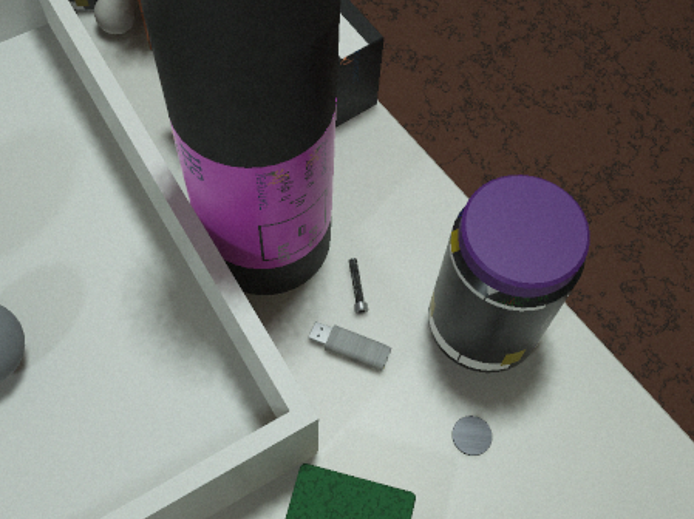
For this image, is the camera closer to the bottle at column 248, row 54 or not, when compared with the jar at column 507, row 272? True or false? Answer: True.
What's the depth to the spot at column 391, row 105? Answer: 1.615 metres.
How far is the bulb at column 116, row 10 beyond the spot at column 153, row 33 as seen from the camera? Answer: 0.267 metres.
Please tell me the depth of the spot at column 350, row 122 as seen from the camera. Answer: 0.634 metres.
